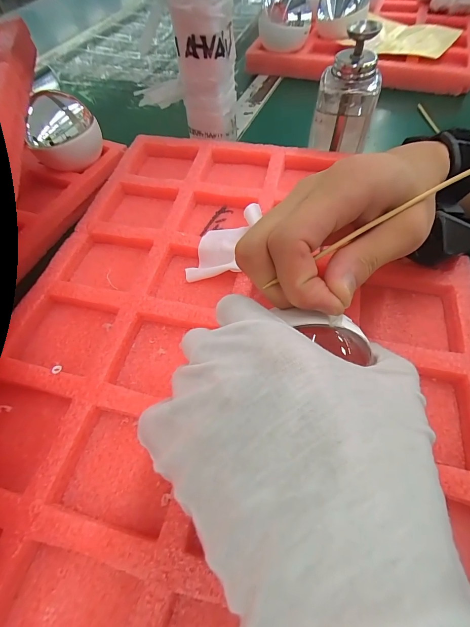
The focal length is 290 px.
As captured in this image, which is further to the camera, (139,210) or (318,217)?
(139,210)

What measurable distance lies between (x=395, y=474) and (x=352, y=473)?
0.052 feet

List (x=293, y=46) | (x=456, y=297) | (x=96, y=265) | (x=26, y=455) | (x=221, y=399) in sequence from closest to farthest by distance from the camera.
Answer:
(x=221, y=399) < (x=26, y=455) < (x=456, y=297) < (x=96, y=265) < (x=293, y=46)

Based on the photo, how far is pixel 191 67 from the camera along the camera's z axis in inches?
11.34

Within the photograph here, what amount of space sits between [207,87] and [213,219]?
0.140 metres

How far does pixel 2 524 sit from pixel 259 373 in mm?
165

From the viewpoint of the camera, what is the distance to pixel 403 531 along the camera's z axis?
3.12 inches

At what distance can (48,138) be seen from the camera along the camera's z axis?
28.6 centimetres

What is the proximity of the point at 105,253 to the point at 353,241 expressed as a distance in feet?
0.709

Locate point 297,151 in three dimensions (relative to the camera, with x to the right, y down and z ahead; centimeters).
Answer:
(6.4, -16.7, 30.0)

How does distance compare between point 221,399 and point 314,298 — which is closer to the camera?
point 221,399

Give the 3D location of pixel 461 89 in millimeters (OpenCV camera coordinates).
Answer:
(314, -310, 404)

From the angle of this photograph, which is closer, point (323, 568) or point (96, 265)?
point (323, 568)

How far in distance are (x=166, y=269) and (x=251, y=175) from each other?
146mm

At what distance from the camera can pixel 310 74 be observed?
450mm

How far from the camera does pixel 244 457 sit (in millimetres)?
96

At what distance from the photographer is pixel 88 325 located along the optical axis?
0.745ft

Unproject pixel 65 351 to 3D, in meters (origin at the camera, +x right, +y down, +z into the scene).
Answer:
(-0.127, 0.029, 0.217)

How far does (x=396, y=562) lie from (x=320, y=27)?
66.1 centimetres

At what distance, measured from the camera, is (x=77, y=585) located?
0.149 metres

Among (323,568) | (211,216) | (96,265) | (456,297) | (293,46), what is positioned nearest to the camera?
(323,568)

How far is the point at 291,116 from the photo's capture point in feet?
1.483

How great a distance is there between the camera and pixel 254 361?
0.108 metres
